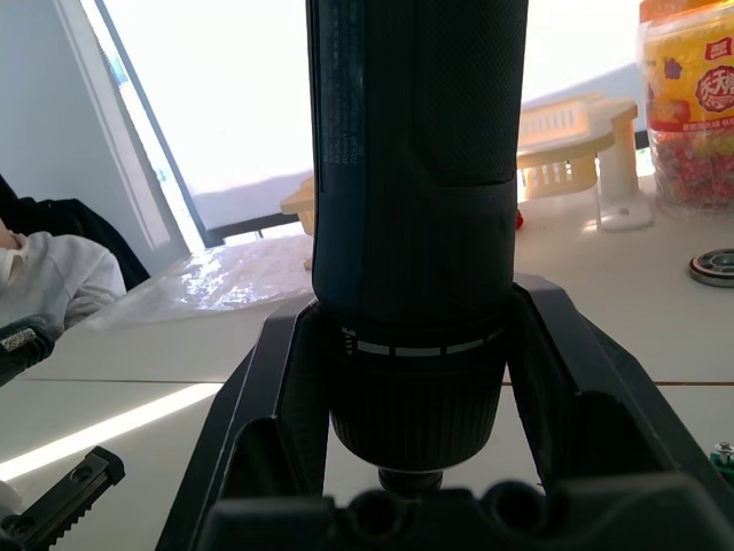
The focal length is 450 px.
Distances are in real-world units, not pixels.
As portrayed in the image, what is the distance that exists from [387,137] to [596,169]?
0.434m

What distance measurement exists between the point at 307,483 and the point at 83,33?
1293 mm

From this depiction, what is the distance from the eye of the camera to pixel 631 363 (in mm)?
66

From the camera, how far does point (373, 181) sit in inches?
2.69

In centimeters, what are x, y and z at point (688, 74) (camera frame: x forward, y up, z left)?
(36.6, 17.1, -26.4)

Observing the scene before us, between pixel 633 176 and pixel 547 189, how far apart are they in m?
0.094

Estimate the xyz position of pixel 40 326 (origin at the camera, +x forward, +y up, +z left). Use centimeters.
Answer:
(12.4, -1.3, 9.3)

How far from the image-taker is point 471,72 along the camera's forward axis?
0.211ft

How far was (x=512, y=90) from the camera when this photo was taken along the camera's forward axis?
0.228 ft

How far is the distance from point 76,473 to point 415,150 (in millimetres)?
206

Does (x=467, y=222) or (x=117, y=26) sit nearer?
(x=467, y=222)

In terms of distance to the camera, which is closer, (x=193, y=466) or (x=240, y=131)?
(x=193, y=466)

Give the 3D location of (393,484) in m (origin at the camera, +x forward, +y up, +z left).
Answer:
(0.091, -0.042, -0.005)

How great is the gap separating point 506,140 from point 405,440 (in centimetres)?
5.6

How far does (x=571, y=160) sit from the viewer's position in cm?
40.3

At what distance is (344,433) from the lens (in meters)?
0.093

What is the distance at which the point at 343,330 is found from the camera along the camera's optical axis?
0.259 feet

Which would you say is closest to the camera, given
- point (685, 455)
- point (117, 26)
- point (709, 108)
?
point (685, 455)

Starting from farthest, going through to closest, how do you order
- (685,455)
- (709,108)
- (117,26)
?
1. (117,26)
2. (709,108)
3. (685,455)

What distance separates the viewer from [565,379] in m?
0.063

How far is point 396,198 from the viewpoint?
0.068 metres

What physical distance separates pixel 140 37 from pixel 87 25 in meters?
0.151
